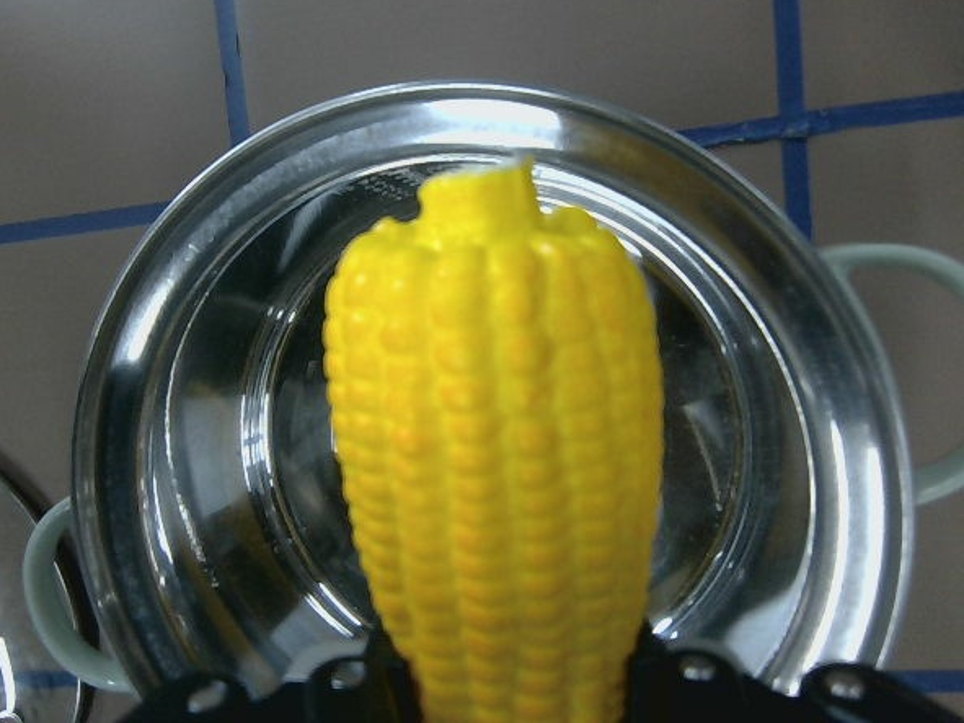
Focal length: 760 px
Q: Compared with the jaws, is the pot at (204, 511) on the left or the right?
A: left
Q: Compute the distance along the gripper's forward axis from the finger tips to the pot at (204, 511).
A: ~107 mm
Q: The corn at (495, 384): lateral and vertical shift needed to align the TCP?
A: left: 4 mm / up: 56 mm
Q: Distance of the corn at (495, 384) from the lens?
A: ~108 mm
